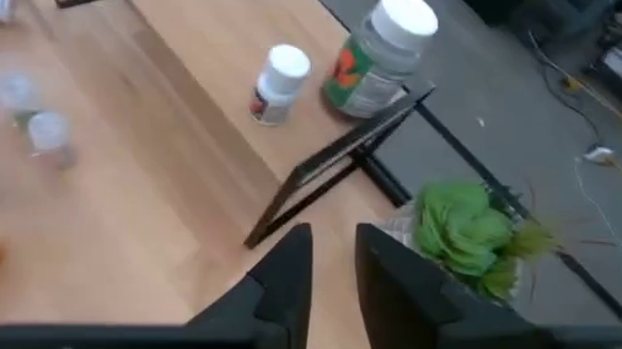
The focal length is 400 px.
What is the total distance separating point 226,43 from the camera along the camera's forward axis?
0.370 metres

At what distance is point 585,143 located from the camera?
1.902 meters

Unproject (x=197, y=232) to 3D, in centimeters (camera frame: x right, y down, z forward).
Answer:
(-12.4, 6.3, 43.0)

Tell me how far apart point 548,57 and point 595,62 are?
0.301 m

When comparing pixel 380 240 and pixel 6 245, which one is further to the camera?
pixel 6 245

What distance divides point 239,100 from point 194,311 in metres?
0.212

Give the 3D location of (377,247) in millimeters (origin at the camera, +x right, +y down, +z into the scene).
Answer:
(15, 16, 89)

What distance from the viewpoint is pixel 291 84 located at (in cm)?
30.1

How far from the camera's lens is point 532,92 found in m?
1.948

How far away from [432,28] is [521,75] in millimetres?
1985

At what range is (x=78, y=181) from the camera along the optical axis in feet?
1.346

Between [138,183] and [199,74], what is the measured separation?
0.162 m

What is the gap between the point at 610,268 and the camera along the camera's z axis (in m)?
1.540

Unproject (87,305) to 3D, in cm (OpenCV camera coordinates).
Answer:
(-20.7, 12.2, 36.2)

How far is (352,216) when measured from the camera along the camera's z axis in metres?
0.488

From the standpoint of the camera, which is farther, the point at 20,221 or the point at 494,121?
the point at 494,121

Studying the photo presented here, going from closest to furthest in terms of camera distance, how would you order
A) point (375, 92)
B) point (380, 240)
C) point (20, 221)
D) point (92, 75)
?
1. point (380, 240)
2. point (375, 92)
3. point (20, 221)
4. point (92, 75)

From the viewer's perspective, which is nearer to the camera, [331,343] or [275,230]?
[331,343]

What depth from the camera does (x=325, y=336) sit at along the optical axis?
15.82 inches

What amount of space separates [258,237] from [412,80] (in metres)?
0.236

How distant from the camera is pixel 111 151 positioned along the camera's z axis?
438 millimetres

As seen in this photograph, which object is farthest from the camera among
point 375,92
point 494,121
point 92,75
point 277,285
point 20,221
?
point 494,121

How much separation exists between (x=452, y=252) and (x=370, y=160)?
0.208 metres
